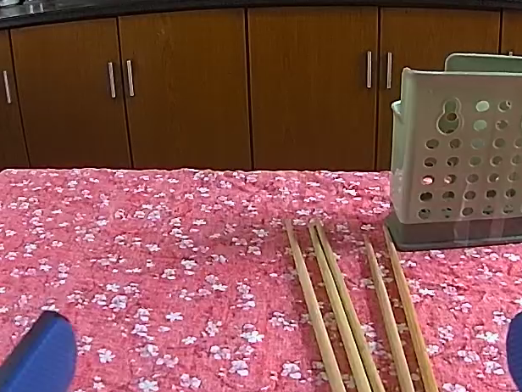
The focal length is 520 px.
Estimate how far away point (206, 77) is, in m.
1.494
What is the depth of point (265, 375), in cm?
27.9
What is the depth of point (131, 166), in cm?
159.8
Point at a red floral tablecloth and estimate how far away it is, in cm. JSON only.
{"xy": [127, 298], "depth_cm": 34.5}
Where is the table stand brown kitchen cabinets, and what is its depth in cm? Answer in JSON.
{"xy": [313, 86], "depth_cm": 150.8}
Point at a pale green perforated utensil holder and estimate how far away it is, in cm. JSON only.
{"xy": [474, 154], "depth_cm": 37.4}
